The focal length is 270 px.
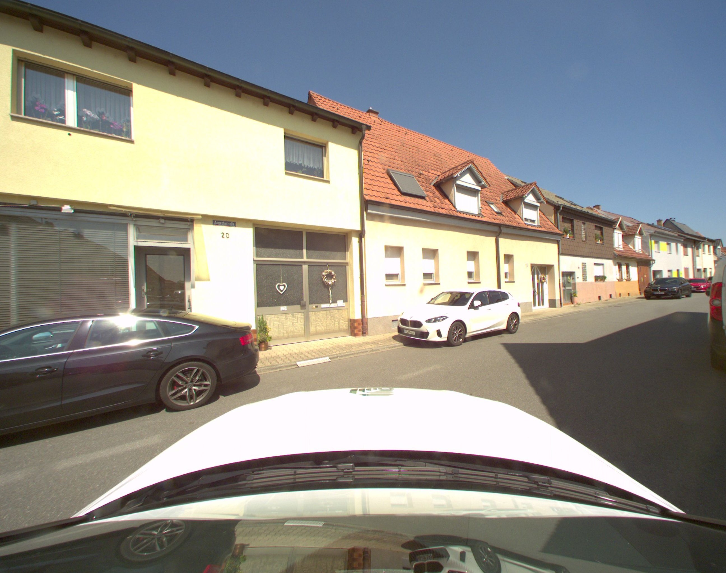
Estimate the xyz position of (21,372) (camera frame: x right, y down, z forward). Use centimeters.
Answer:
(-371, 92, 291)

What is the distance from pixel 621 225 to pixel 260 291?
97.6ft

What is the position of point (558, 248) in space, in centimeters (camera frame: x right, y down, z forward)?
(1114, -208, 1586)

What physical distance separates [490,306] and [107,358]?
26.9ft

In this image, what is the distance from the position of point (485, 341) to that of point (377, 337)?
308 cm

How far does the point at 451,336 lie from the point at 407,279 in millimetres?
3093

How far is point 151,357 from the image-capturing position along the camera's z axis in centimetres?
351

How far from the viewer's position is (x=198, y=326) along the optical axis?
395cm

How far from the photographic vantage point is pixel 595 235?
62.4 ft

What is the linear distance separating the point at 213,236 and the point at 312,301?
308 centimetres

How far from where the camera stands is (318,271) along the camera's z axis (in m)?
8.25

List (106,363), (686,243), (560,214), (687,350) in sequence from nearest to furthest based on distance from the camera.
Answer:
1. (106,363)
2. (687,350)
3. (560,214)
4. (686,243)

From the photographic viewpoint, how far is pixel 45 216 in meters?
5.10

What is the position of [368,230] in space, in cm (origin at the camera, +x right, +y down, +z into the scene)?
(2, -175, 879)

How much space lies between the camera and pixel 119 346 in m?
3.40

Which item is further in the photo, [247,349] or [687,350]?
[687,350]

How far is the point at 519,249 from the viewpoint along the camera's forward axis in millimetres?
13583

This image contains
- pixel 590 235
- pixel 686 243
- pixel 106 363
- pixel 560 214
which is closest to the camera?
pixel 106 363

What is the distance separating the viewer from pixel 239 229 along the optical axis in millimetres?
6783

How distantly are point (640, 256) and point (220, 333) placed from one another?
33.4 metres

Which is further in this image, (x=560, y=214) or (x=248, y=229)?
(x=560, y=214)

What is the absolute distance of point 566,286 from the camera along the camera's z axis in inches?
664

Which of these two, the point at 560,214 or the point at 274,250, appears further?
the point at 560,214
